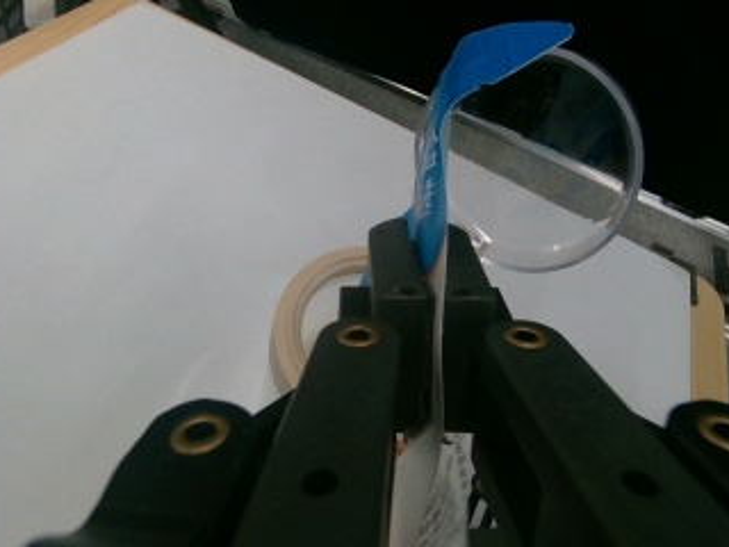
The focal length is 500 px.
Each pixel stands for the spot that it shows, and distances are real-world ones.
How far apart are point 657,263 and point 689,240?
1.301 metres

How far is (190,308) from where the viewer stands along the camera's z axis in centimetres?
27.3

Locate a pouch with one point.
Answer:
(429,181)

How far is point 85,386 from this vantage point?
0.239 m

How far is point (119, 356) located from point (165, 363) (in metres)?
0.022

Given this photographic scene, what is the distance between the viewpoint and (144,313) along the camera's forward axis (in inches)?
10.46

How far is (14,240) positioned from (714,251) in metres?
1.697

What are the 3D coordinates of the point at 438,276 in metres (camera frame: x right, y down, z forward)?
(0.014, 0.001, 0.091)

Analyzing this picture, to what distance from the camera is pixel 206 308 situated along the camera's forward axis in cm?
27.5

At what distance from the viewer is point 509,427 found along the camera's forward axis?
6.9 cm

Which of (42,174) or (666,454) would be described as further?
(42,174)

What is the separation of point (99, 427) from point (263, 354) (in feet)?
0.269

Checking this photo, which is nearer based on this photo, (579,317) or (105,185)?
(105,185)

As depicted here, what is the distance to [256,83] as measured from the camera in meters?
0.394

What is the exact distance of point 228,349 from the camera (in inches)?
10.42

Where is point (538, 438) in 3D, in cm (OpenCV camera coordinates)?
(2.1, 2.0, 5.9)

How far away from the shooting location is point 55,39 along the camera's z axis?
0.375 m

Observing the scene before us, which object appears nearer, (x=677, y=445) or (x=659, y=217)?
(x=677, y=445)
